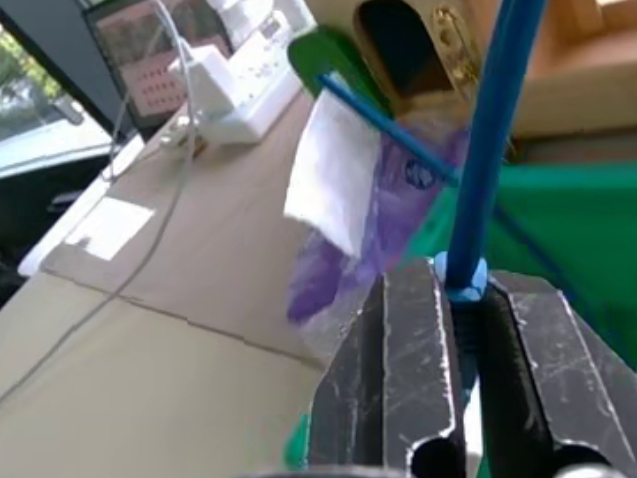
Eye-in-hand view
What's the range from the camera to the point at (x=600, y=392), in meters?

Approx. 0.068 m

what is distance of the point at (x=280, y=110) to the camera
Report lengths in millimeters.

Approx. 656 mm

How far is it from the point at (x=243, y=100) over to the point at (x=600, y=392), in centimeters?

Approx. 58.8 cm

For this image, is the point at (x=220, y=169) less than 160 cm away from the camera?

Yes

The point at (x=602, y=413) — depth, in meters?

Approx. 0.065 m

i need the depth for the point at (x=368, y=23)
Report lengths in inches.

Approx. 16.0 in

